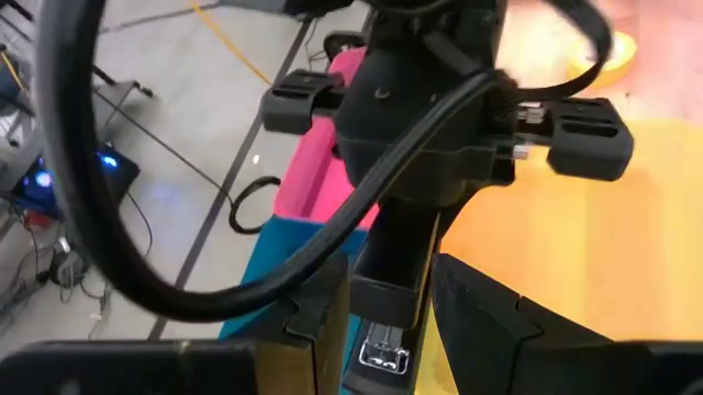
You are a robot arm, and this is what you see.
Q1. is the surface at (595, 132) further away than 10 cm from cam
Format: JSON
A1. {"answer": true}

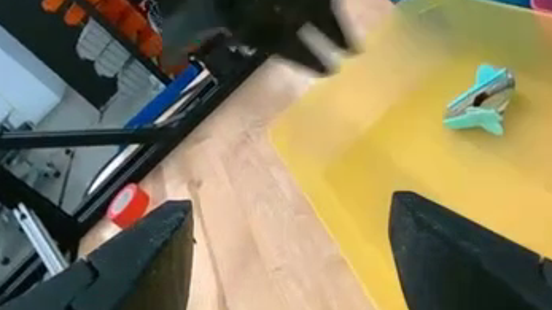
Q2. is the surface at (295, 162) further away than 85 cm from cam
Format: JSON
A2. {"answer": false}

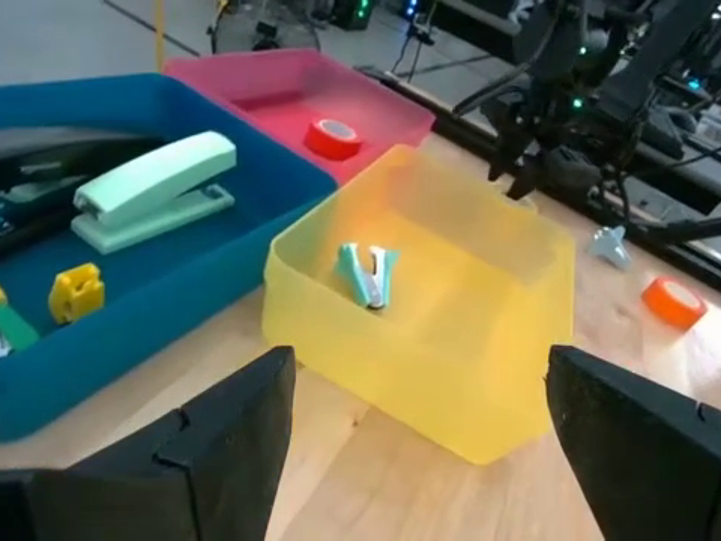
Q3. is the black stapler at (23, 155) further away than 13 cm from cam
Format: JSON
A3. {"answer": true}

